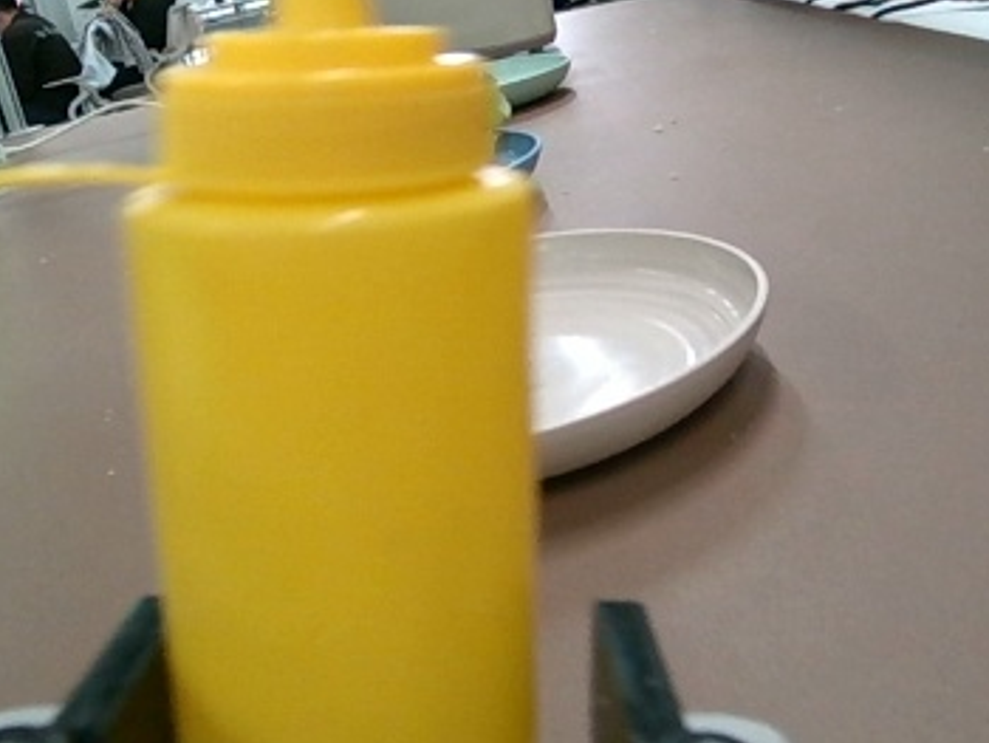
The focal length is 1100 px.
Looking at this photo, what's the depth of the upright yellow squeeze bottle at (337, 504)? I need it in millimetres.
114
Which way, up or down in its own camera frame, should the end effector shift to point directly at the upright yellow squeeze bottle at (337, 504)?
up
